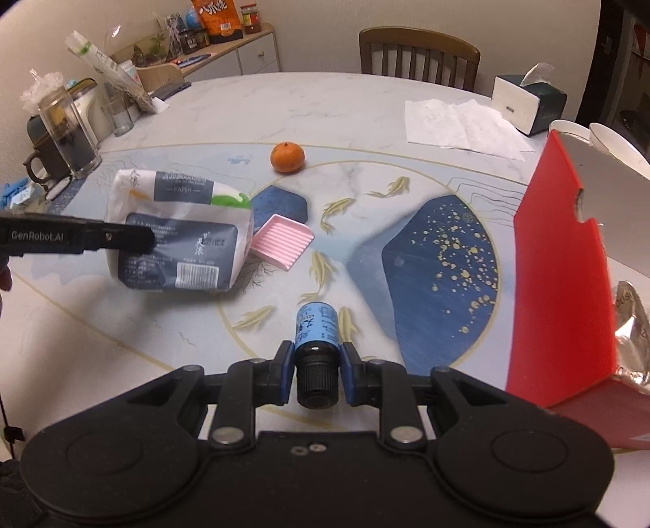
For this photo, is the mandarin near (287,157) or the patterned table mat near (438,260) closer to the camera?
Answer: The patterned table mat.
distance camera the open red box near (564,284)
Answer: About 0.131 meters.
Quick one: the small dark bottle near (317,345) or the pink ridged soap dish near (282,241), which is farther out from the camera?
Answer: The pink ridged soap dish.
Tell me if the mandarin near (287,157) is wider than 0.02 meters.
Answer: Yes.
